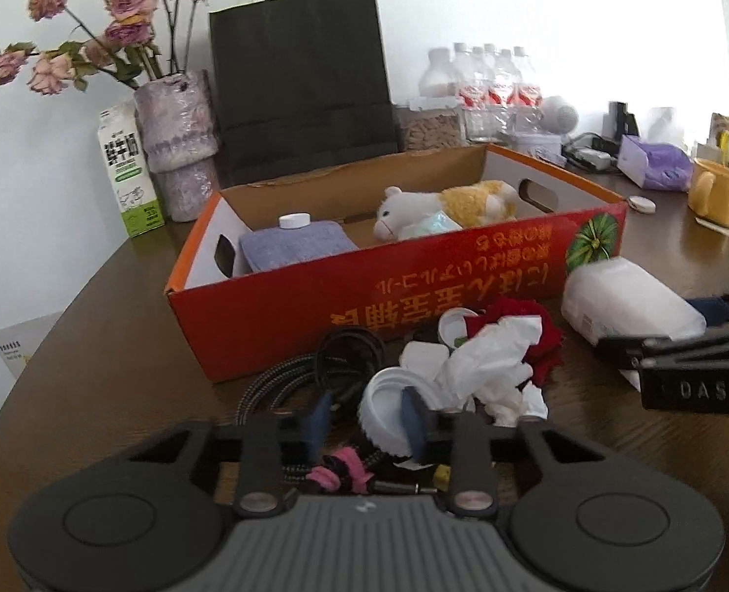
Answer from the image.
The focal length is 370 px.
Depth reading at the surface at (355,116)? Use a full sentence. The estimated depth of the surface at (355,116) from the camera is 49.7 centimetres.
Tell me if the surface at (435,433) is nearer to the camera than 6 centimetres. (Y/N) N.
So how far away from us is the surface at (425,134) in this picture? Use a full sentence. The surface at (425,134) has a depth from the camera of 52.8 centimetres.
What distance is the surface at (597,224) from the camera at? Use a full sentence. Along the camera's viewing axis, the surface at (597,224) is 22.5 centimetres out.
is the surface at (395,70) behind the surface at (497,152) depth-wise
(Y/N) Y.
camera to the surface at (229,74) distance pls
Use a full sentence. In camera coordinates, the surface at (229,74) has a depth of 44.3 centimetres.
From the surface at (435,433), how far is the surface at (597,224)? Use a full sentence. Measured point to point, the surface at (435,433) and the surface at (597,224) are 21.8 centimetres apart.
